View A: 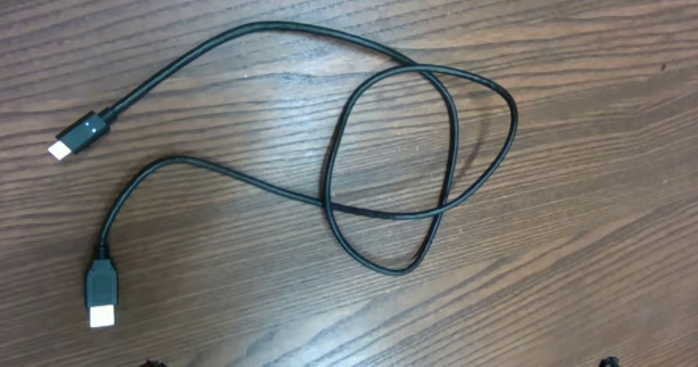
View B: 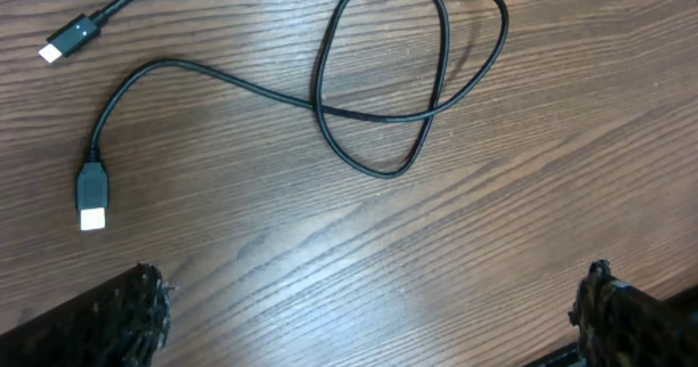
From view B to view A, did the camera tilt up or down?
Up
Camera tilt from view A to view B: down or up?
Down
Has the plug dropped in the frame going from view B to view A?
Yes
